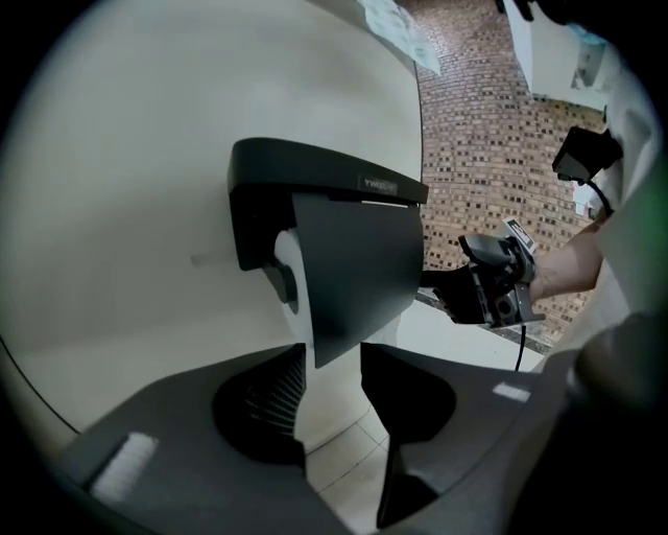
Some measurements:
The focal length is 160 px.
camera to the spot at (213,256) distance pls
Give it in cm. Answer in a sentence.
The z-distance from the camera to the spot at (213,256) is 14 cm.
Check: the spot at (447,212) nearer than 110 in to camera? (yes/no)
yes
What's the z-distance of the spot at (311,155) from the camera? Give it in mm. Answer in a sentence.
The spot at (311,155) lies at roughly 69 mm from the camera.
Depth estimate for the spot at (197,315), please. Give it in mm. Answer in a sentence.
From the viewpoint of this photo, the spot at (197,315) is 140 mm away.
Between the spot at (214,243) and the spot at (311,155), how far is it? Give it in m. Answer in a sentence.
The segment joining the spot at (311,155) and the spot at (214,243) has a length of 0.13 m.
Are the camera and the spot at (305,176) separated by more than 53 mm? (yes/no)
yes
